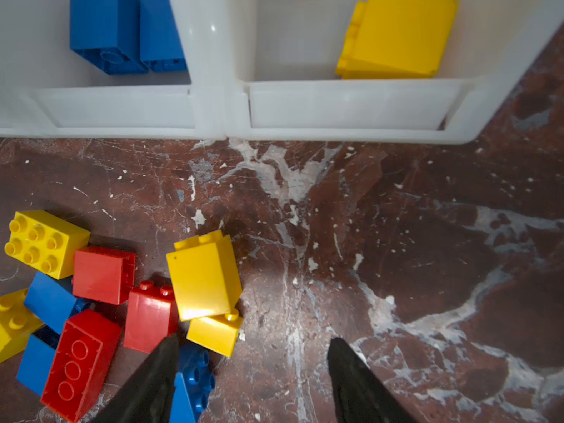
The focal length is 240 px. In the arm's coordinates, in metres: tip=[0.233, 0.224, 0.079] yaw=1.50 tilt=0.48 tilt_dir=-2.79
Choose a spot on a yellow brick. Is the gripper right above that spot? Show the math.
Yellow brick: pixel (202, 264)
Going straight down, the gripper lands at: (269, 286)
Error right in the picture ≈ -0.034 m
Error up in the picture ≈ 0.020 m
Picture right, in the arm's axes = (cos(yaw), sin(yaw)) = (cos(1.50), sin(1.50)) = (0.071, 0.997)
Picture up, in the arm's axes = (-sin(yaw), cos(yaw)) = (-0.997, 0.071)
Move = error right × picture right + error up × picture up = -0.034 × (0.071, 0.997) + 0.020 × (-0.997, 0.071) = (-0.022, -0.032) m
Goal = tip + move = (0.233, 0.224) + (-0.022, -0.032) = (0.211, 0.192) m
Distance to move = √((-0.022)² + (-0.032)²) = 0.039 m
Lined up (within 0.02 m)? 0.039 ≥ 0.02, so no
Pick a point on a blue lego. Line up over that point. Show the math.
Blue lego: pixel (104, 15)
Going straight down, the gripper lands at: (269, 286)
Error right in the picture ≈ -0.089 m
Error up in the picture ≈ 0.153 m
Picture right, in the arm's axes = (cos(yaw), sin(yaw)) = (cos(1.50), sin(1.50)) = (0.071, 0.997)
Picture up, in the arm's axes = (-sin(yaw), cos(yaw)) = (-0.997, 0.071)
Move = error right × picture right + error up × picture up = -0.089 × (0.071, 0.997) + 0.153 × (-0.997, 0.071) = (-0.159, -0.078) m
Goal = tip + move = (0.233, 0.224) + (-0.159, -0.078) = (0.074, 0.146) m
Distance to move = √((-0.159)² + (-0.078)²) = 0.177 m
Lined up to begin with (within 0.02 m)? 0.177 ≥ 0.02, so no
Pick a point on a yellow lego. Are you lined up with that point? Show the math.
Yellow lego: pixel (45, 240)
Going straight down, the gripper lands at: (269, 286)
Error right in the picture ≈ -0.157 m
Error up in the picture ≈ 0.028 m
Picture right, in the arm's axes = (cos(yaw), sin(yaw)) = (cos(1.50), sin(1.50)) = (0.071, 0.997)
Picture up, in the arm's axes = (-sin(yaw), cos(yaw)) = (-0.997, 0.071)
Move = error right × picture right + error up × picture up = -0.157 × (0.071, 0.997) + 0.028 × (-0.997, 0.071) = (-0.039, -0.155) m
Goal = tip + move = (0.233, 0.224) + (-0.039, -0.155) = (0.194, 0.069) m
Distance to move = √((-0.039)² + (-0.155)²) = 0.160 m
Lined up (within 0.02 m)? 0.160 ≥ 0.02, so no
